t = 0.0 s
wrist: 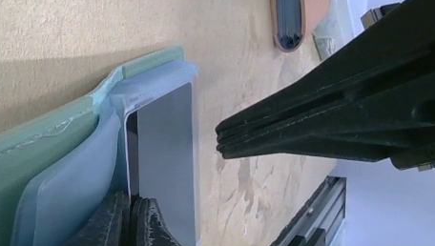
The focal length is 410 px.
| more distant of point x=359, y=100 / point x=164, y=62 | point x=164, y=62 |
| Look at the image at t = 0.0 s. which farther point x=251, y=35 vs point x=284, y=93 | point x=251, y=35 |
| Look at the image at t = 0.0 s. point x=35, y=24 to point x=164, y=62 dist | 0.075 m |
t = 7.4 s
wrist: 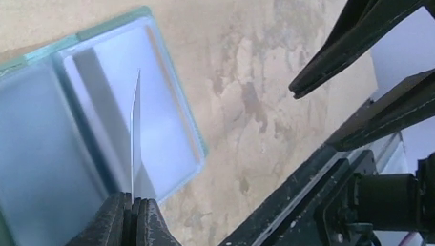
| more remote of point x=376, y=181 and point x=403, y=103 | point x=376, y=181 |
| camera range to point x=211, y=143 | 0.300 m |
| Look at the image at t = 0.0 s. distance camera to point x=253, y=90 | 0.333 m |
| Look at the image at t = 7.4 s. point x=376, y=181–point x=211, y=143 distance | 0.260 m |
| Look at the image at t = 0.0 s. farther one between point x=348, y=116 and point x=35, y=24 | point x=348, y=116 |
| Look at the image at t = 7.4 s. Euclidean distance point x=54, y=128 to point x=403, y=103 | 0.148 m |
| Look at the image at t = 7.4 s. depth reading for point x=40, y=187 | 0.158 m |
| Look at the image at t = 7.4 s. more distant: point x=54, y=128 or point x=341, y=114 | point x=341, y=114 |
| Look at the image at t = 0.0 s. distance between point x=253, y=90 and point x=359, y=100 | 0.177 m |
